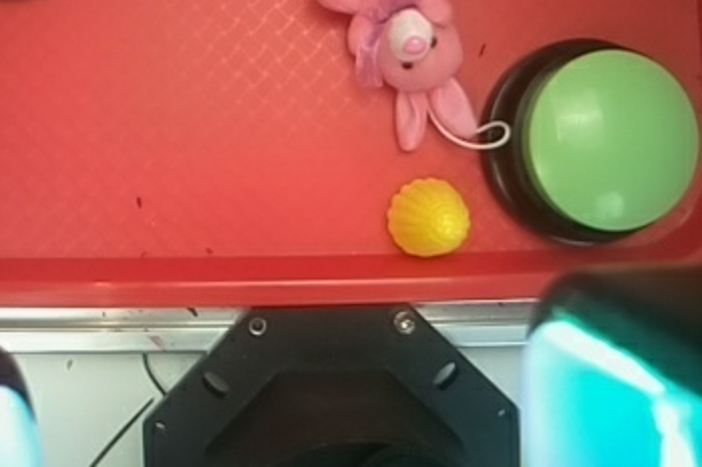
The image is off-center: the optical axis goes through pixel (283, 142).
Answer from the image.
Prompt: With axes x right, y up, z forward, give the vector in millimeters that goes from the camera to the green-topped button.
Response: (134, 1, 278)

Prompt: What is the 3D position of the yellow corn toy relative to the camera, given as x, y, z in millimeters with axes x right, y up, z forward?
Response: (63, -34, 295)

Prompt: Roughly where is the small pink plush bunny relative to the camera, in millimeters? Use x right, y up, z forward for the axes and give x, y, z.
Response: (51, 45, 283)

